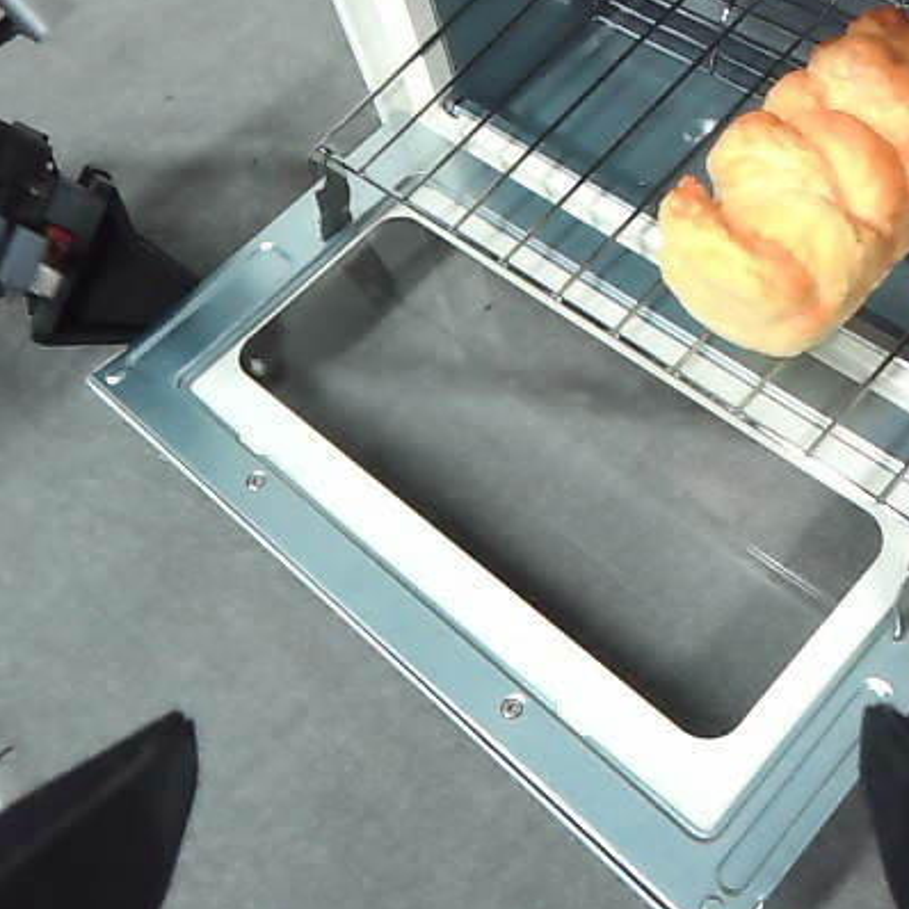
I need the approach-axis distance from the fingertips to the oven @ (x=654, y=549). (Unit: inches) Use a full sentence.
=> The fingertips would draw even with the oven @ (x=654, y=549) after a forward move of 9.0in.
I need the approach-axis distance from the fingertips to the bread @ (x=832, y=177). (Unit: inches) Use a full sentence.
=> The fingertips would draw even with the bread @ (x=832, y=177) after a forward move of 6.6in.
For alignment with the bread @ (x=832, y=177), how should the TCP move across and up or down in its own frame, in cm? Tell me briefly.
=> Move the gripper 7.6cm to the right and 5.3cm up.
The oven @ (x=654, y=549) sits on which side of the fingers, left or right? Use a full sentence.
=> In this image, the oven @ (x=654, y=549) sits on the gripper's right.
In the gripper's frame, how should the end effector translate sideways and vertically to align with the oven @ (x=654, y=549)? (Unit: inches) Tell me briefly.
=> Go 1.8in to the right and 3.1in down.
